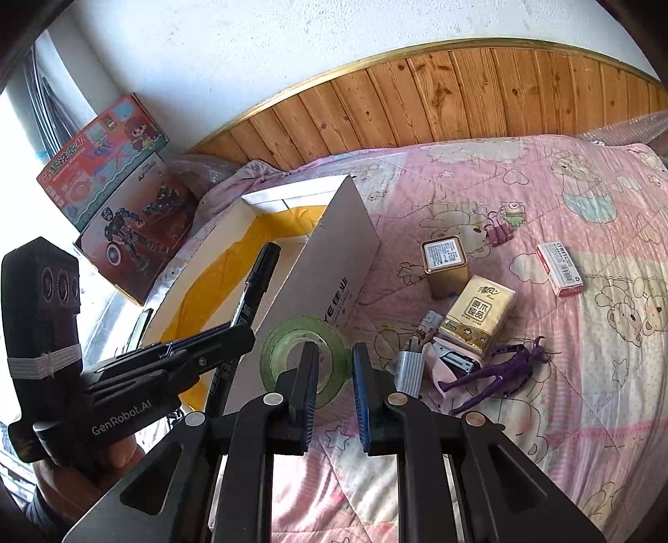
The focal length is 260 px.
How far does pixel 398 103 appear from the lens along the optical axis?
45.2cm

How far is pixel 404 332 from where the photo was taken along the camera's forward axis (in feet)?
0.89

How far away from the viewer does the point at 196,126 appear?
64.8 centimetres

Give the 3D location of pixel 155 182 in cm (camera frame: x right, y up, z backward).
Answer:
(-62.0, 34.9, -68.6)

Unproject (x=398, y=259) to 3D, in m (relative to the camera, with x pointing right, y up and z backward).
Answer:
(0.087, 0.032, -0.337)

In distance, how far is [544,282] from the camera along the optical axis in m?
0.22

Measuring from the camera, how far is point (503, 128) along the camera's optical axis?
0.39 m

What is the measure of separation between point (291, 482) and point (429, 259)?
0.919 feet

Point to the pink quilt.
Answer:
[584, 354]

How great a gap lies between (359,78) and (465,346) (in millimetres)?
550

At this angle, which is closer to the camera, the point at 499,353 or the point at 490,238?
the point at 499,353

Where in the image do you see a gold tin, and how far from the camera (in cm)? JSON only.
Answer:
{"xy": [444, 265], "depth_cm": 24.2}

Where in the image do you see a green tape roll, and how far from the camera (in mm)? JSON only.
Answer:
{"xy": [288, 347], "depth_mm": 128}

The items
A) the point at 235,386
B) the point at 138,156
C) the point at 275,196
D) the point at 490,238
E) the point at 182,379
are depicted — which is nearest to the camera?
the point at 182,379

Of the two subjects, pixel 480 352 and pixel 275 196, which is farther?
pixel 275 196

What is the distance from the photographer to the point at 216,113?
1.945ft

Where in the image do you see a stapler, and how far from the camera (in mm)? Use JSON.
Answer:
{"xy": [453, 359], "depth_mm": 213}

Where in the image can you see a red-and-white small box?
(560, 270)

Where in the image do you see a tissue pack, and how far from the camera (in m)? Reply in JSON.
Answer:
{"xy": [478, 316], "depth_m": 0.216}

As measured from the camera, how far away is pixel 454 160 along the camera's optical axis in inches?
16.49

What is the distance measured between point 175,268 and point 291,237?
18.37 inches

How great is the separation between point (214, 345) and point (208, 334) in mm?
13

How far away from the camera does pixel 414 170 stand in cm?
44.9
